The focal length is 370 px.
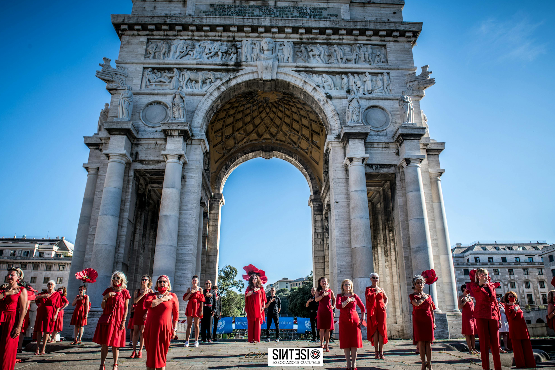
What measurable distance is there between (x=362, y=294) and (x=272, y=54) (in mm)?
12523

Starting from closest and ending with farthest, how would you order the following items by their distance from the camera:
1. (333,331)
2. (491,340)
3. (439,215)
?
1. (491,340)
2. (333,331)
3. (439,215)

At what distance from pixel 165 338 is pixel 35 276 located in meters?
63.3

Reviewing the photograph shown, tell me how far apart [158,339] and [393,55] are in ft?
60.8

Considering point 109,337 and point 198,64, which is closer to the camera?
point 109,337

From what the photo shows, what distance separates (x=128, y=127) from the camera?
54.9 feet

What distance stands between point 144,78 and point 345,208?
11.9 metres

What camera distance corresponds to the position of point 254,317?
10.7 metres

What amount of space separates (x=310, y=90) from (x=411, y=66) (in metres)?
5.57

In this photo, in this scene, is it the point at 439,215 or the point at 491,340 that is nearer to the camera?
the point at 491,340

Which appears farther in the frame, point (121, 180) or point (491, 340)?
point (121, 180)

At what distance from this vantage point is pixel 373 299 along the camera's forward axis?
9190 millimetres

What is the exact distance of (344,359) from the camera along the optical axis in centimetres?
852

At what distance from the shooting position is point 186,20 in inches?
766

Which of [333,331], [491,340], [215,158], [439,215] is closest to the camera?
[491,340]

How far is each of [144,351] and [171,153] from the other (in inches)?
352

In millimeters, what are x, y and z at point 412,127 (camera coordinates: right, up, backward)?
(6166, 2614, -17006)

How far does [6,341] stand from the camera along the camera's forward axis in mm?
5741

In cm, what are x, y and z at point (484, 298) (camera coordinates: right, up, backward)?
(358, -196, -643)

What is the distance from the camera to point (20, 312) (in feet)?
19.4

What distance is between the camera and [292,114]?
24697 millimetres

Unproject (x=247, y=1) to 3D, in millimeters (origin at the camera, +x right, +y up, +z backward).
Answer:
(-1655, 10092, -20628)

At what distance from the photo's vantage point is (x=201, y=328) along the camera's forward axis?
12.5 m
